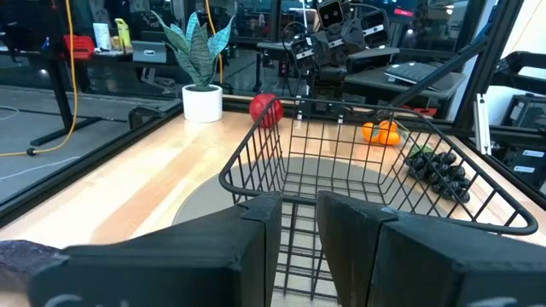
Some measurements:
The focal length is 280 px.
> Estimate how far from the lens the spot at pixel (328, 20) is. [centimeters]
58.0
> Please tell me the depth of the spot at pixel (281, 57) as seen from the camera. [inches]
46.8
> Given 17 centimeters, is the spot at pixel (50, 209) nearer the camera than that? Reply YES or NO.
NO
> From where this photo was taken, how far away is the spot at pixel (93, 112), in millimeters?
3141
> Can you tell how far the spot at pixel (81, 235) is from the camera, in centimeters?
30.6
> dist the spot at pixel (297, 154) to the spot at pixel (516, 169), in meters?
0.618
